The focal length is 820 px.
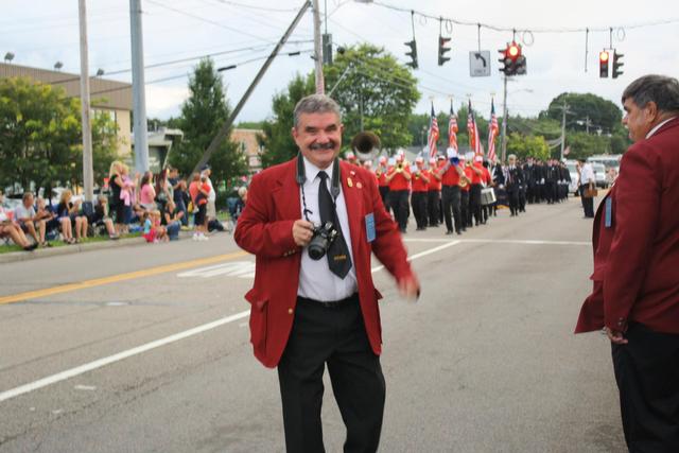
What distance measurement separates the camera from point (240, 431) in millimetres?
5195

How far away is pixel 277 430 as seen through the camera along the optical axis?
17.1ft

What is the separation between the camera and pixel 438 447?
191 inches

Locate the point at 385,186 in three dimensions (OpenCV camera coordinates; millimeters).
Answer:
(1367, -1194, 24156)

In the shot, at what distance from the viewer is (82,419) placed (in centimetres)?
549

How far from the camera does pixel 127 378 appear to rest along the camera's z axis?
6.53 m

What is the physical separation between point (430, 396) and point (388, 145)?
244 feet

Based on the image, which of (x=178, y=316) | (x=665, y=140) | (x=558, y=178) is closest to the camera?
(x=665, y=140)

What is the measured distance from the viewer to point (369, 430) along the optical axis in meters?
3.73

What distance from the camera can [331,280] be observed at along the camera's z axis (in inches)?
144

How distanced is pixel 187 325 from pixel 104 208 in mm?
13128

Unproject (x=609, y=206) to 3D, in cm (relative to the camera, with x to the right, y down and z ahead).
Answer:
(124, -9, 375)

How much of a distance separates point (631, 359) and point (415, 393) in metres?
2.64

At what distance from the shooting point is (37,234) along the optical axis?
17812mm

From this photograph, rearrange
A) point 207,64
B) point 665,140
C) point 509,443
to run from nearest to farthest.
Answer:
point 665,140 → point 509,443 → point 207,64

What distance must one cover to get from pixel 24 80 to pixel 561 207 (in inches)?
878

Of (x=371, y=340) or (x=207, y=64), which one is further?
(x=207, y=64)

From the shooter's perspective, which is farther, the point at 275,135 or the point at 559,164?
the point at 275,135

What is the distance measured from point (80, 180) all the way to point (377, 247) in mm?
30639

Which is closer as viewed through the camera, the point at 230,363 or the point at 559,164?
the point at 230,363

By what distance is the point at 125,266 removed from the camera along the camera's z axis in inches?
568

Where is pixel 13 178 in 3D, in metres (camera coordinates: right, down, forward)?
(-12.55, -1.84, 31.39)

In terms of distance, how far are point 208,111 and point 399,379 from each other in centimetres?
4732
